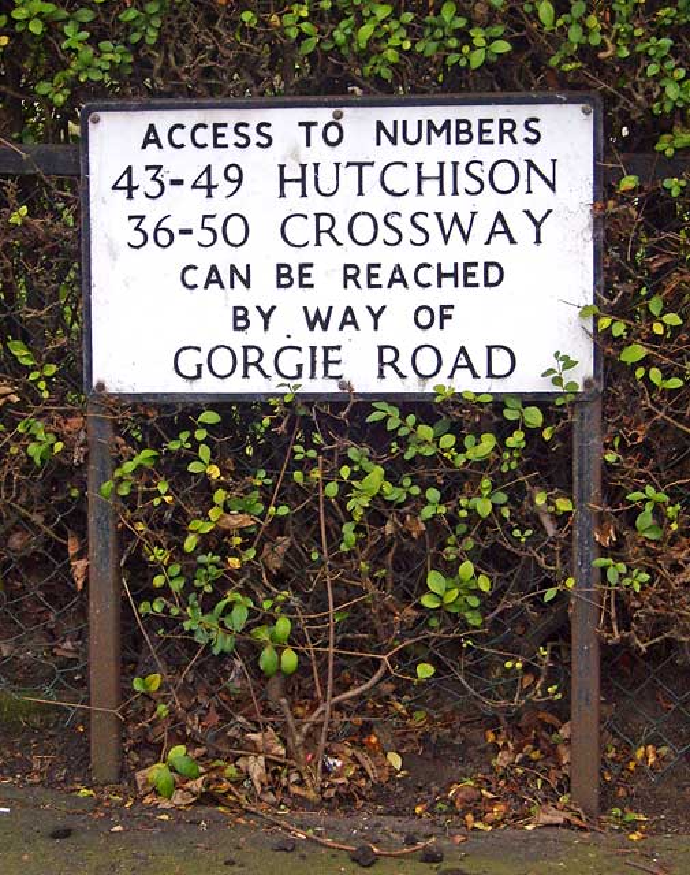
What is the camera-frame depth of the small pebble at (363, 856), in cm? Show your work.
Edges: (349, 856), (377, 856)
Actual span across the line of sight: about 7.4 cm
Span in pixels = 377 - 349 = 28 px
Focal length: about 1140 px
Depth = focal length * actual span / span in pixels = 1140 * 7.4 / 28 = 301.3 cm
